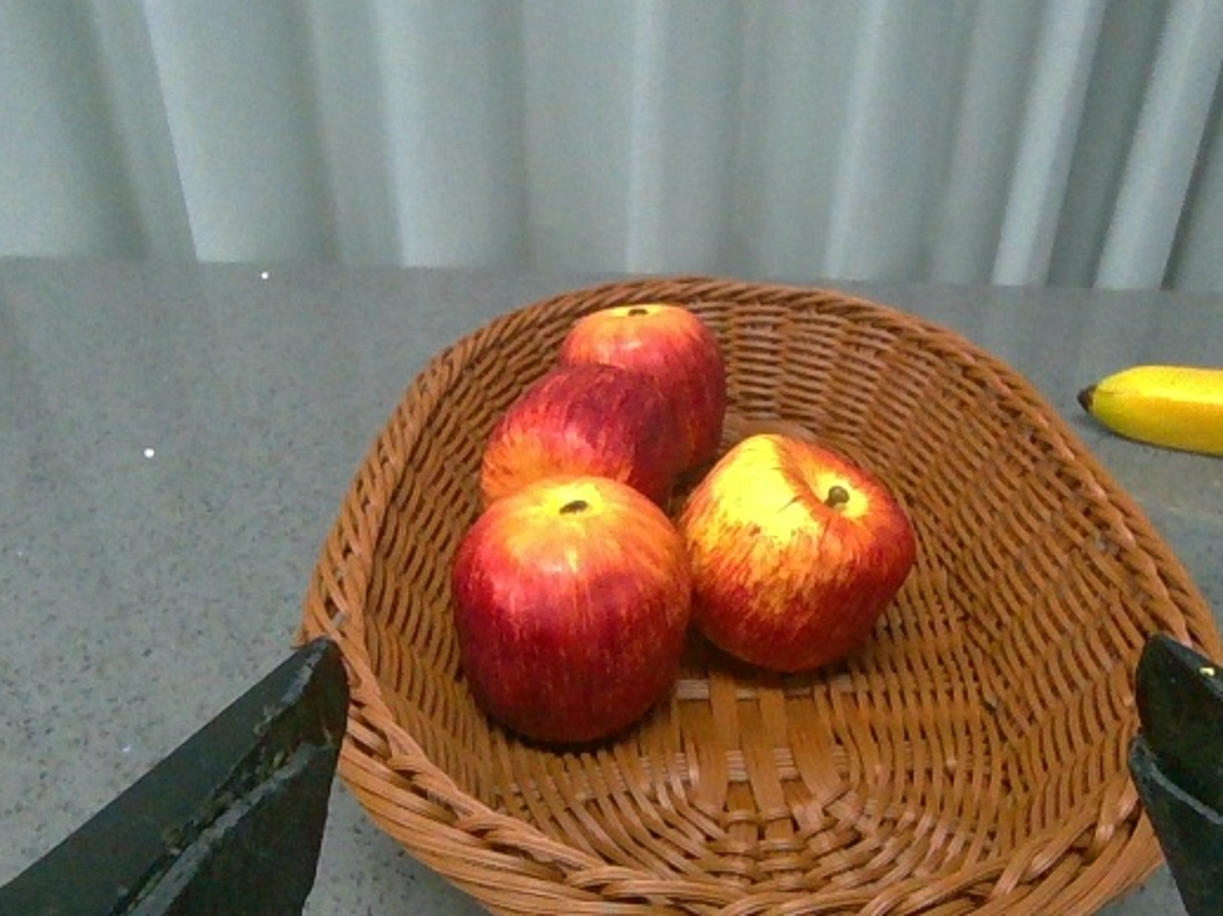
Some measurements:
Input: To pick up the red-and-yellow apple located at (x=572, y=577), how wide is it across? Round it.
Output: 6 cm
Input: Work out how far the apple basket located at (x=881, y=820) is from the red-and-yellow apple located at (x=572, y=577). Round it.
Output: 10 cm
